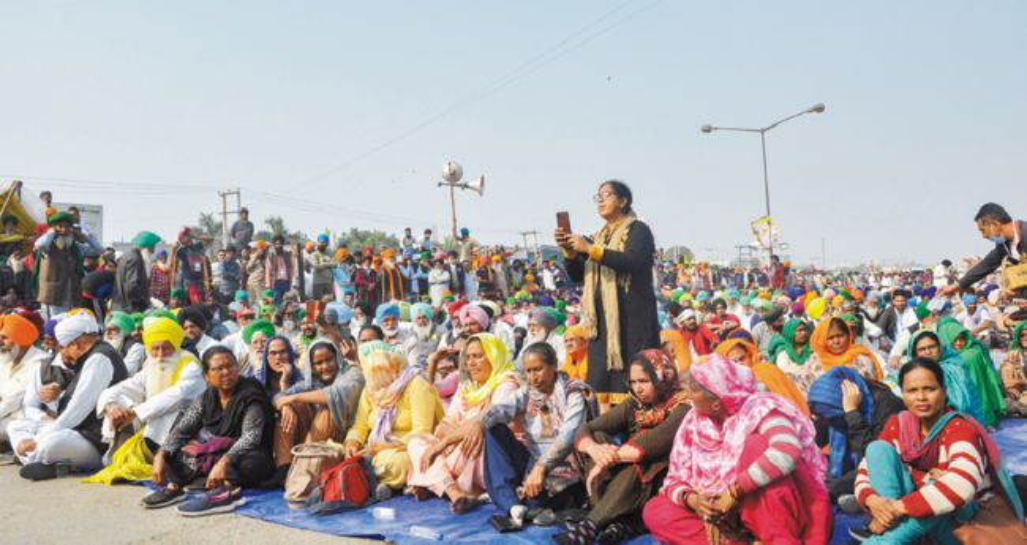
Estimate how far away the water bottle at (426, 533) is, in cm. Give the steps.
Endpoints: (410, 529), (443, 536)
Physical size ≈ 17.9 cm
Size in pixels = sqrt((443 - 410)^2 + (536 - 529)^2) = 34 px
Focal length ≈ 730 px
Distance = focal length * physical size / size in pixels = 730 * 17.9 / 34 = 384.3 cm
